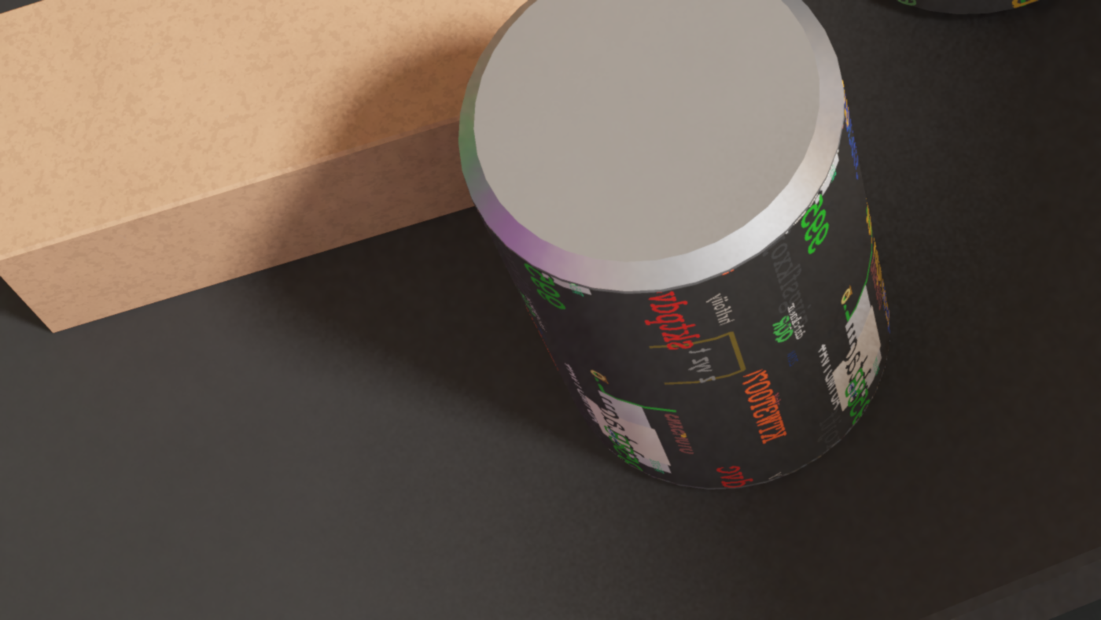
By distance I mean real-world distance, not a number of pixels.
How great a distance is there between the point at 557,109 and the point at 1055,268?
5.63 inches

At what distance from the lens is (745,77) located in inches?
18.39

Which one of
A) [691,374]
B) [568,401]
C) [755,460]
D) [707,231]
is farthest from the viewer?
[568,401]

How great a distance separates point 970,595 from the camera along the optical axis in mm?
530

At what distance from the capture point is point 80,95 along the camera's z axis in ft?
1.913

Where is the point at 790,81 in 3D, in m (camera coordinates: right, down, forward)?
(0.045, -0.043, 0.465)

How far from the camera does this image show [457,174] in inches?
22.83

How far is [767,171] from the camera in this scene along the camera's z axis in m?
0.458

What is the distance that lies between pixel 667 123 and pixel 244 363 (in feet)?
0.533

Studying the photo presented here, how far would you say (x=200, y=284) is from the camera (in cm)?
59.9

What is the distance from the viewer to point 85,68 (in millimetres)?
586

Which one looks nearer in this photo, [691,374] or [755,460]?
[691,374]

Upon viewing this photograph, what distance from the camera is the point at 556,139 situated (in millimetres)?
470

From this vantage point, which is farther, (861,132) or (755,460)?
(861,132)

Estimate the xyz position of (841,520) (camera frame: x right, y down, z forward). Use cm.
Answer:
(6.3, 4.6, 54.3)

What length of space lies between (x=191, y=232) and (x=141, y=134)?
0.025 metres

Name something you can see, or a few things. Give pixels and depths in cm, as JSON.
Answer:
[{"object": "can", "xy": [684, 226], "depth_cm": 45.6}]

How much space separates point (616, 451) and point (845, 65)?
0.112 m
